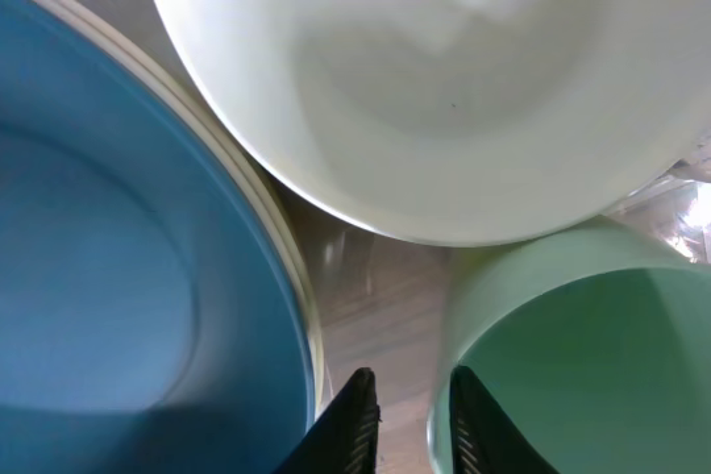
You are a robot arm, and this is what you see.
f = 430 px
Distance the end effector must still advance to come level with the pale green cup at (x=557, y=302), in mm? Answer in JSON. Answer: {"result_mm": 64}
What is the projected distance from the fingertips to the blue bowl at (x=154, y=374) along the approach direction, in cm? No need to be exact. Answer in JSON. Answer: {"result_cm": 4}
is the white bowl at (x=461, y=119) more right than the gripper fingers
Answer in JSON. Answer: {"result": true}
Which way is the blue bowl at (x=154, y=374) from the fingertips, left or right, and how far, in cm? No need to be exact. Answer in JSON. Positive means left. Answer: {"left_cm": 9}
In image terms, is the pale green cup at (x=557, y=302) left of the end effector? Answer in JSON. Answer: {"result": false}
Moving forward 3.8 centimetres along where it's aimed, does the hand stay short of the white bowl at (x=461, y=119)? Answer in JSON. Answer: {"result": true}
